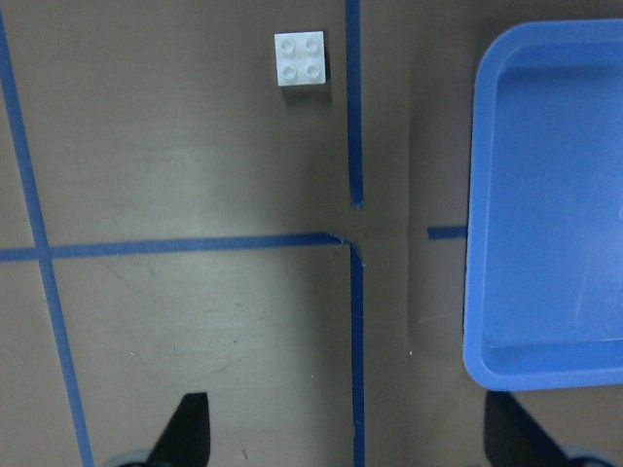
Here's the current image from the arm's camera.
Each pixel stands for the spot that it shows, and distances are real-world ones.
pixel (373, 315) to pixel (195, 451) dist - 25.7 cm
distance between pixel (85, 340) and pixel (301, 423) - 19.5 cm
camera-to-pixel (195, 451) distance - 12.9 cm
pixel (555, 234) → pixel (423, 26) length - 19.0 cm
range to pixel (423, 26) - 31.4 cm
